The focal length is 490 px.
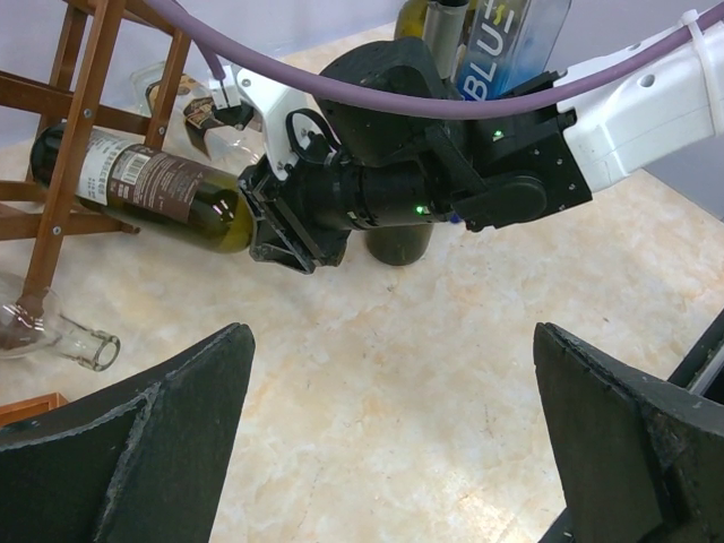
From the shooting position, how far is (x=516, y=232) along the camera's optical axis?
0.600 meters

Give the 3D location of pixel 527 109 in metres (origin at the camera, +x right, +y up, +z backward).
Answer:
(0.093, 0.091, -0.267)

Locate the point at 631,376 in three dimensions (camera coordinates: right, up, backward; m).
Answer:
(0.056, -0.022, -0.097)

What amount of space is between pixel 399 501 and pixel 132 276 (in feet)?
1.129

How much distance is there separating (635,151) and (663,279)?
387mm

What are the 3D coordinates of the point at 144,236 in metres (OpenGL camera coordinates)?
(-0.237, 0.038, -0.546)

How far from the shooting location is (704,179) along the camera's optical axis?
0.712 m

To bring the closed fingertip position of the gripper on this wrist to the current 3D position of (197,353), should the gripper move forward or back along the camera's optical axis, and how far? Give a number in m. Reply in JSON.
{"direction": "back", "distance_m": 0.033}

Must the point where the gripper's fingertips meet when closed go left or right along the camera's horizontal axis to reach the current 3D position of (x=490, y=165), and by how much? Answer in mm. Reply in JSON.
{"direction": "right", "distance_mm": 67}

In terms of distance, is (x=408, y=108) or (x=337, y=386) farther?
(x=337, y=386)

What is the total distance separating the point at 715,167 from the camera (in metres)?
0.692

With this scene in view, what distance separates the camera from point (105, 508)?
7.5cm

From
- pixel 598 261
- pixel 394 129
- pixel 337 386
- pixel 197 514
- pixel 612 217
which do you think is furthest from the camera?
pixel 612 217

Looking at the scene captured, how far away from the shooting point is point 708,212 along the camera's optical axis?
71.1cm

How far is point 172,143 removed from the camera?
0.633 m

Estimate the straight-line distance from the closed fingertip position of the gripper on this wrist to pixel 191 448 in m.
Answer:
0.065

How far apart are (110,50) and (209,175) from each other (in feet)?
0.421

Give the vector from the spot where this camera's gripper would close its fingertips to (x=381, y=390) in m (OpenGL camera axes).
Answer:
(0.010, -0.094, -0.314)

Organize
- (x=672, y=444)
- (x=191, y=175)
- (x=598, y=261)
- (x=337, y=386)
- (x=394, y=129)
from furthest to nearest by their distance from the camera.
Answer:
(x=598, y=261) → (x=337, y=386) → (x=191, y=175) → (x=394, y=129) → (x=672, y=444)

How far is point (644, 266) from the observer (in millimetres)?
583

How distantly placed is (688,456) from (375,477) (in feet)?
1.243

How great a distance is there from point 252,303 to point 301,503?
0.200 meters

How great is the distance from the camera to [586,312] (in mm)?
536

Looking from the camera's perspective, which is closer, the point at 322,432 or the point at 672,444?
the point at 672,444

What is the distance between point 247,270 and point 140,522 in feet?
1.496

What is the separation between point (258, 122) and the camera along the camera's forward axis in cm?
33.6

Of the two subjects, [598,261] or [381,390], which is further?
[598,261]
